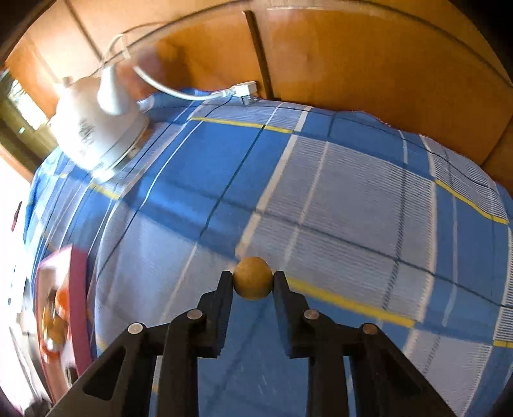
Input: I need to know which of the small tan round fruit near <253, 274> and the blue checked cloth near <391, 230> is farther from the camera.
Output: the blue checked cloth
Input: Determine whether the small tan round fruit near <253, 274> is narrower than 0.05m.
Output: yes
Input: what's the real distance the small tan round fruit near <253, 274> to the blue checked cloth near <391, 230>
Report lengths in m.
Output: roughly 0.128m
